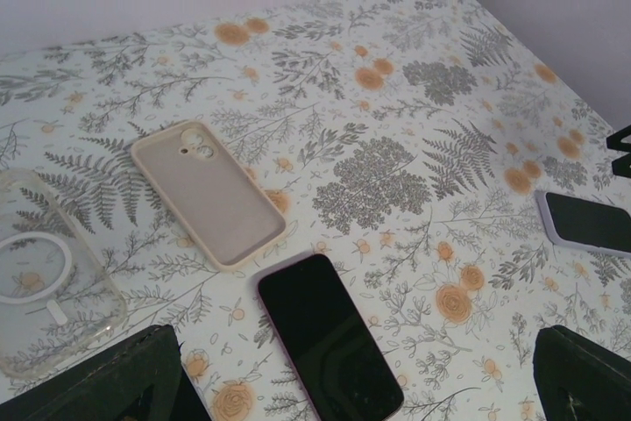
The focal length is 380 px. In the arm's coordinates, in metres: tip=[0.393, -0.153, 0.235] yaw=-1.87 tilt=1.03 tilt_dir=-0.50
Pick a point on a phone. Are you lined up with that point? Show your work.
Phone: pixel (350, 383)
Going straight down, the gripper lands at: (261, 412)
Gap right in the picture ≈ 0.068 m
Gap up in the picture ≈ 0.022 m
Picture right, in the arm's axes = (cos(yaw), sin(yaw)) = (cos(-1.87), sin(-1.87)) = (-0.295, -0.956)
Picture up, in the arm's axes = (-sin(yaw), cos(yaw)) = (0.956, -0.295)
Move = gap right · picture right + gap up · picture up = 0.068 · (-0.295, -0.956) + 0.022 · (0.956, -0.295) = (0.001, -0.071) m
Goal = tip + move = (0.393, -0.153) + (0.001, -0.071) = (0.394, -0.224) m
Distance to move = √(0.001² + (-0.071)²) = 0.071 m
Lined up (within 0.02 m)? 0.071 ≥ 0.02, so no
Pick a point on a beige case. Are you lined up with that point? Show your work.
Beige case: pixel (233, 223)
Going straight down, the gripper lands at: (261, 412)
Gap right in the picture ≈ -0.043 m
Gap up in the picture ≈ 0.150 m
Picture right, in the arm's axes = (cos(yaw), sin(yaw)) = (cos(-1.87), sin(-1.87)) = (-0.295, -0.956)
Picture up, in the arm's axes = (-sin(yaw), cos(yaw)) = (0.956, -0.295)
Move = gap right · picture right + gap up · picture up = -0.043 · (-0.295, -0.956) + 0.150 · (0.956, -0.295) = (0.156, -0.003) m
Goal = tip + move = (0.393, -0.153) + (0.156, -0.003) = (0.549, -0.156) m
Distance to move = √(0.156² + (-0.003)²) = 0.156 m
Lined up (within 0.02 m)? 0.156 ≥ 0.02, so no
